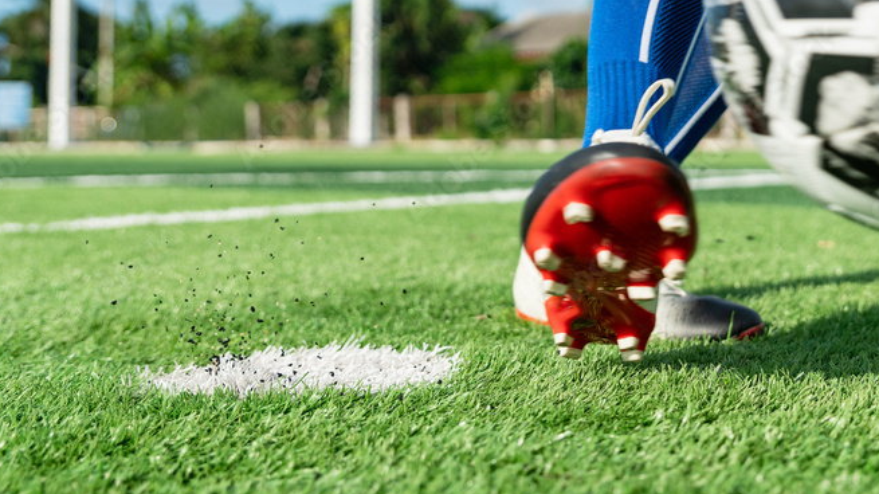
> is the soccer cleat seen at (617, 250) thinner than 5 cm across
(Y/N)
N.
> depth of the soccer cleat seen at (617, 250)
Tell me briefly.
The distance from the camera to the soccer cleat seen at (617, 250) is 77 cm.
